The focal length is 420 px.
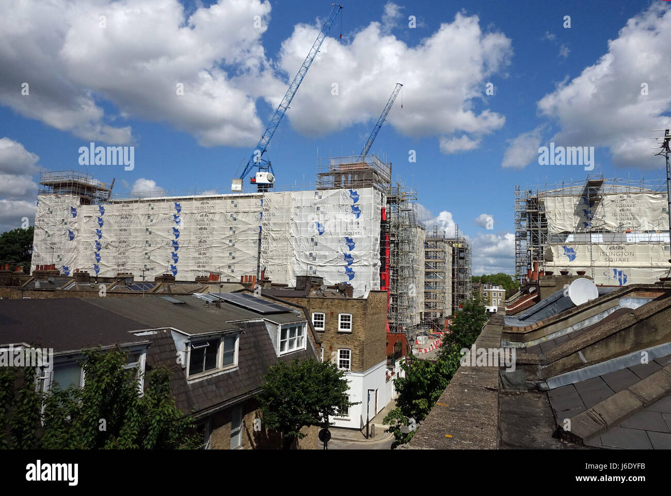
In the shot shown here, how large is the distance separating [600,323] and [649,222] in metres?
45.9

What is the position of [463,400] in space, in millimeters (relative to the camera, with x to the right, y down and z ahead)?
(1498, 1776, 4906)

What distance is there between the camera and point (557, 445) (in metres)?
3.50

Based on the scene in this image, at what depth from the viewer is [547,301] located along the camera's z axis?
52.0 ft

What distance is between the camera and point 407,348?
4228 centimetres

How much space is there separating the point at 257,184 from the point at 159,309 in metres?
49.3

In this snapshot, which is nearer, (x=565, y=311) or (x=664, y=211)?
(x=565, y=311)

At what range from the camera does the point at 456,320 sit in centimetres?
3400

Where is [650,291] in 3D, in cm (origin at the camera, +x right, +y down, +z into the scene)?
(774, 106, 1034)

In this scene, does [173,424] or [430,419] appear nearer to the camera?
[430,419]

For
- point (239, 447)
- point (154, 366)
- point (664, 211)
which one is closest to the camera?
point (154, 366)

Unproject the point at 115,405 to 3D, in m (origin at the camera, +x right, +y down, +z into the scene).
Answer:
(-3.25, 2.32, 6.19)

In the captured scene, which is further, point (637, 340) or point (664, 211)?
point (664, 211)

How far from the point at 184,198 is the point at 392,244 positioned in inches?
1061

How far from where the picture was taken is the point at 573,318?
9.95 m

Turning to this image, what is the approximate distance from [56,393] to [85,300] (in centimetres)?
656

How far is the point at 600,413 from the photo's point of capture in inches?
144

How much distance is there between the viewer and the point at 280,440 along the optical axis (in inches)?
628

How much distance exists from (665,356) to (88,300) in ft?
41.5

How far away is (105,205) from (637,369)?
62.8 meters

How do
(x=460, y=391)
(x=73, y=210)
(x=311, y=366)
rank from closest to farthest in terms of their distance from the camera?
(x=460, y=391), (x=311, y=366), (x=73, y=210)

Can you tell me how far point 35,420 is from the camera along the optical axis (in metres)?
5.36

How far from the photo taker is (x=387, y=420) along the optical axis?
1445 cm
